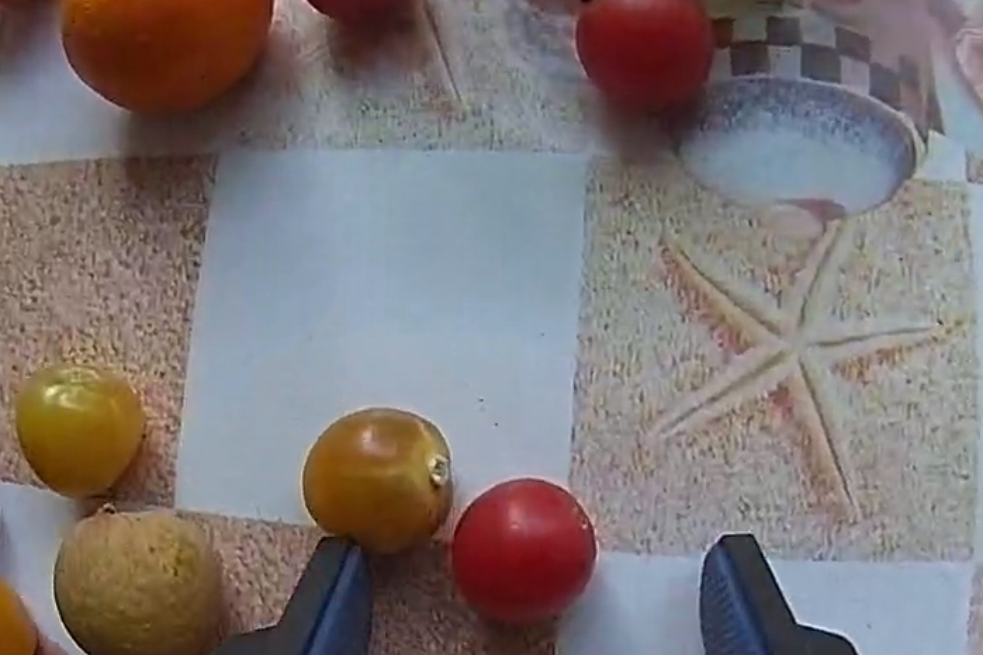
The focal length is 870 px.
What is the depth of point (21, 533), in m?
0.138
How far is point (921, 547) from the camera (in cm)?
12.3
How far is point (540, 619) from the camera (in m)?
0.127
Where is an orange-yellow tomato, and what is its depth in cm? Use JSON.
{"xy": [376, 481], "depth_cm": 11.8}
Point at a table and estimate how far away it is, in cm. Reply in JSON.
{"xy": [415, 284], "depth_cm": 13.9}
